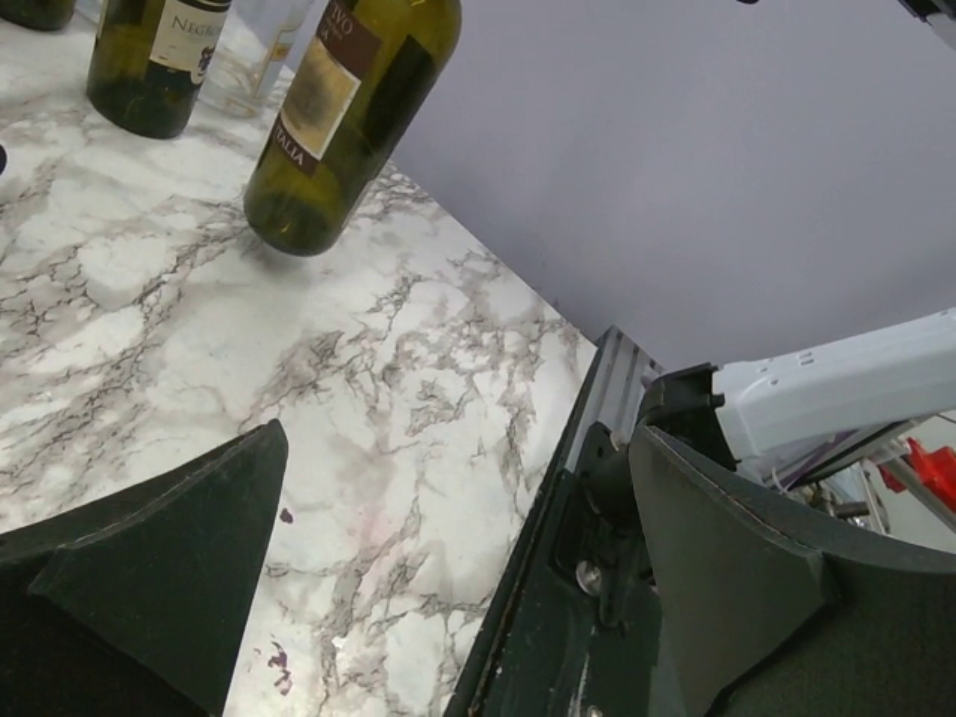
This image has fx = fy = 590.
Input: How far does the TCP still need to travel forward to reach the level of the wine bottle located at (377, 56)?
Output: Roughly 27.0cm
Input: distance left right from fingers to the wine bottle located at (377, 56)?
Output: Left by 5.4cm
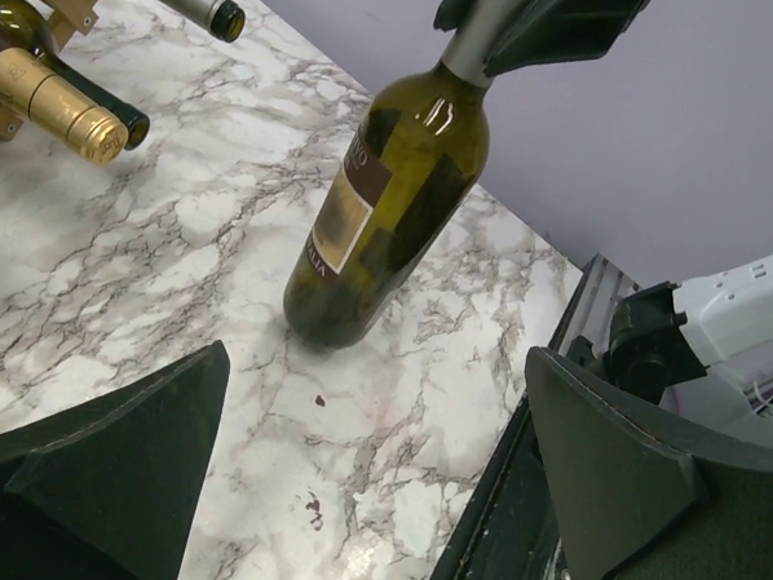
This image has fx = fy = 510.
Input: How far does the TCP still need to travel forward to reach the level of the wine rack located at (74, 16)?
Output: Roughly 33.6cm
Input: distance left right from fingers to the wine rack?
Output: Left by 24.6cm
